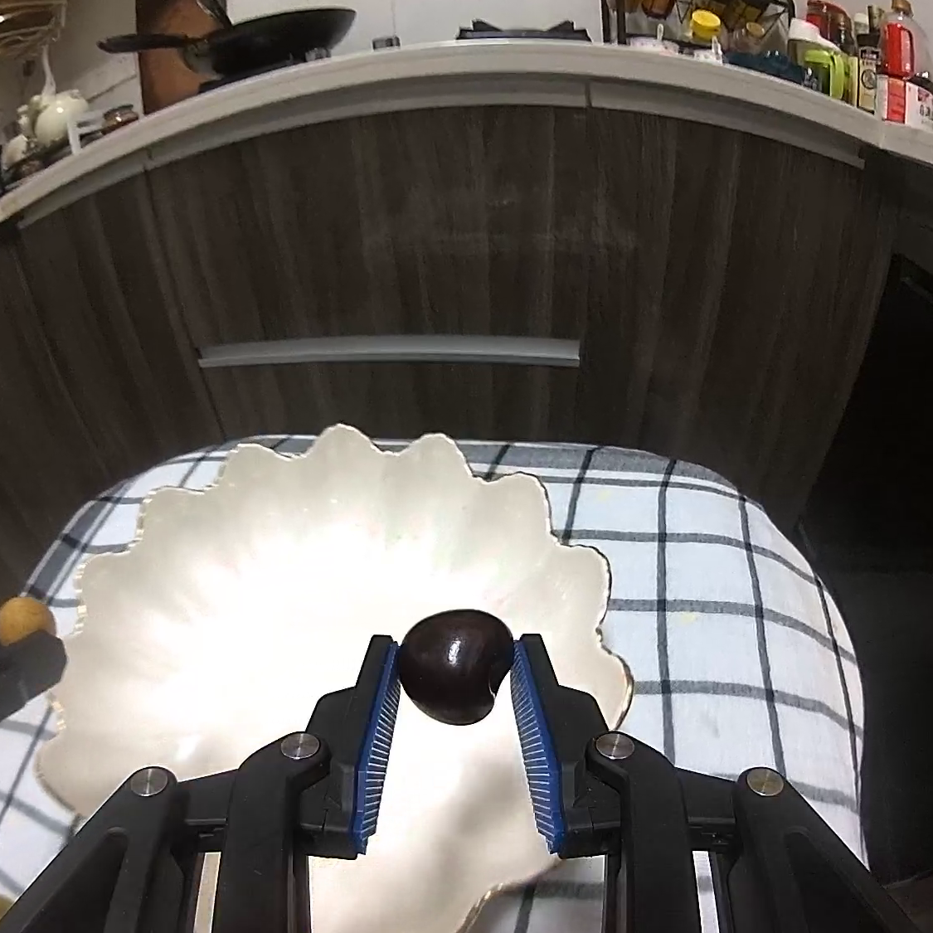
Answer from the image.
Assuming grippers parked at each side edge of the image and the closer one picks things up, will the right gripper pick up the white scalloped bowl at 246,600?
A: no
B: yes
=> A
If the image centre were the origin and the x-axis pointed left, would the white scalloped bowl at 246,600's x value be positive or negative?
A: negative
B: positive
=> B
